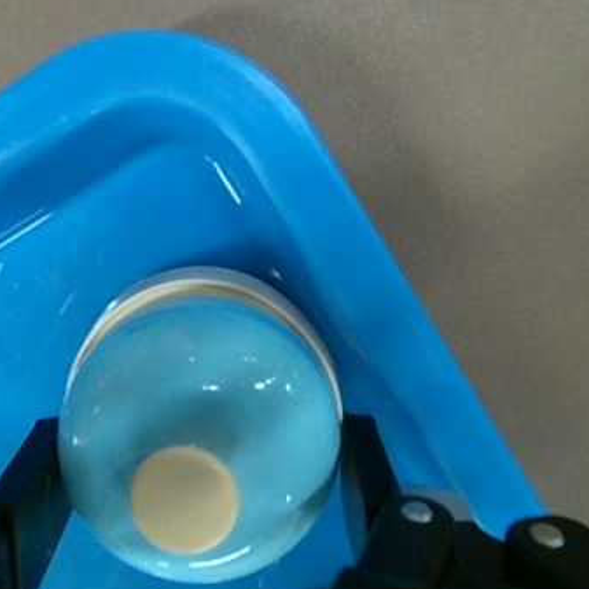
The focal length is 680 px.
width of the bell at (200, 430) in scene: 0.05 m
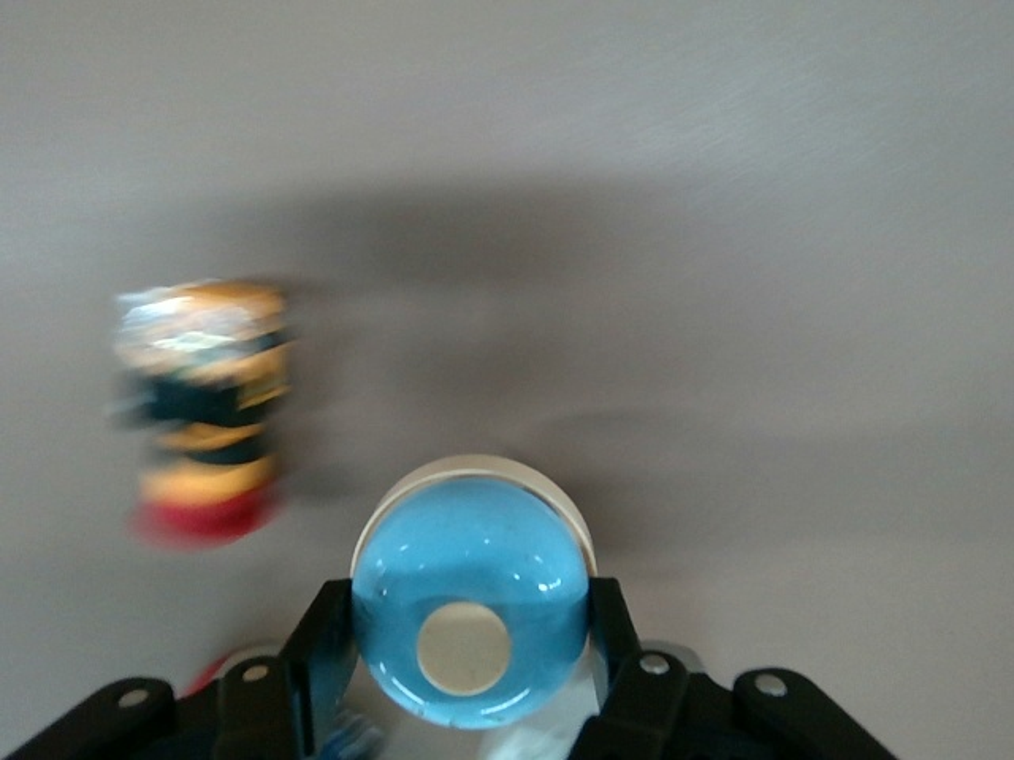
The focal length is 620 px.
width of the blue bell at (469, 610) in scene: 0.05 m
